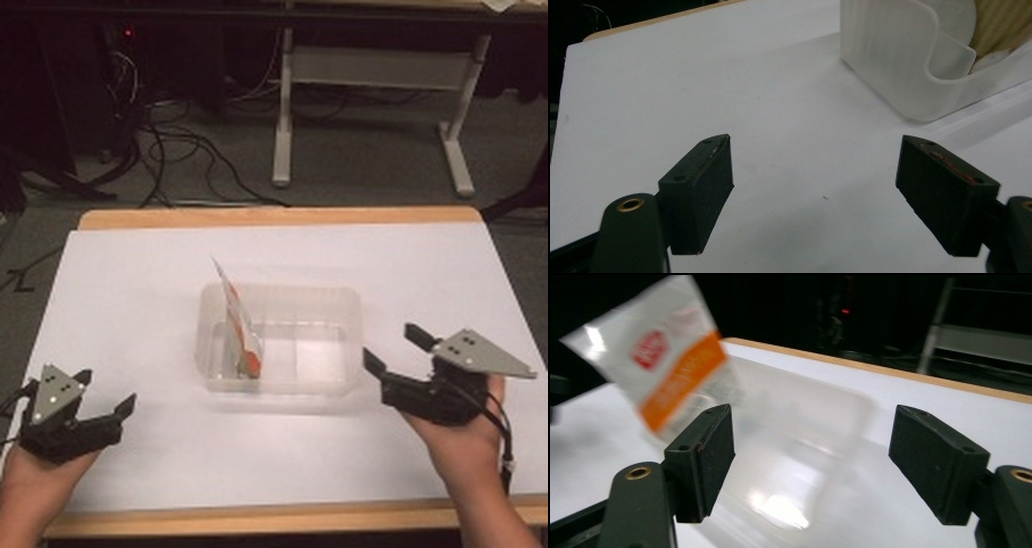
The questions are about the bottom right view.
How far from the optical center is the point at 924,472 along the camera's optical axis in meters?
0.083

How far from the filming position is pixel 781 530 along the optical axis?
232mm

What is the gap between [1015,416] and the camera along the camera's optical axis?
33.9 cm

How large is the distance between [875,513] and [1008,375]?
1965mm

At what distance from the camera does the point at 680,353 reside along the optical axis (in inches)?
10.01

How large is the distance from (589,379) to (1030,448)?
1.270 meters

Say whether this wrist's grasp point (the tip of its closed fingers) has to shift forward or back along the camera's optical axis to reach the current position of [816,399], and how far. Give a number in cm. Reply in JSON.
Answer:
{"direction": "forward", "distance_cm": 16.1}

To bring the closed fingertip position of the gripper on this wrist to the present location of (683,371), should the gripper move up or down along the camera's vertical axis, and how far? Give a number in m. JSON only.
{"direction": "up", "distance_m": 0.049}

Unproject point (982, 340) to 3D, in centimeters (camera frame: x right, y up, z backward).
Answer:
(105.7, 39.0, -134.9)

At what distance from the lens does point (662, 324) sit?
237 millimetres

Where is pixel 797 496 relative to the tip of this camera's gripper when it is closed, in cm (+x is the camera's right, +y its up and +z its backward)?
(-0.2, -8.3, -14.8)

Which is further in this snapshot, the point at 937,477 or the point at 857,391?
the point at 857,391

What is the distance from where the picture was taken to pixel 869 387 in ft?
1.379

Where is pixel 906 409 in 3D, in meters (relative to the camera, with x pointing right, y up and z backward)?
(0.045, 0.001, -0.095)

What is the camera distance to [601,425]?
0.379 metres

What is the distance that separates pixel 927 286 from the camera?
159.1cm

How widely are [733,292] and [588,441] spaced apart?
1.266 meters

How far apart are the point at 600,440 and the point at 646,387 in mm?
182

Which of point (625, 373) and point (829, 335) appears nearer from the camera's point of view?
point (625, 373)

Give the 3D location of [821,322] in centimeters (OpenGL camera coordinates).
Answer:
(21.4, 62.4, -173.0)

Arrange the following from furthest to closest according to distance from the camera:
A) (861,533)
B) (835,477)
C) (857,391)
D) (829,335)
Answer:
(829,335)
(857,391)
(835,477)
(861,533)

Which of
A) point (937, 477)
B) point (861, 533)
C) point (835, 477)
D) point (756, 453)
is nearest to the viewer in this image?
point (937, 477)

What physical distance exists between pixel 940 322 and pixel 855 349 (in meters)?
0.649

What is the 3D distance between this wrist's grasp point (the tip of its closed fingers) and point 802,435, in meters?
0.207

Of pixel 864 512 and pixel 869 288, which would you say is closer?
pixel 864 512

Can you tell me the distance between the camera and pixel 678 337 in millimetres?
250

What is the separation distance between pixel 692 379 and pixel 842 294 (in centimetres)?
185.6
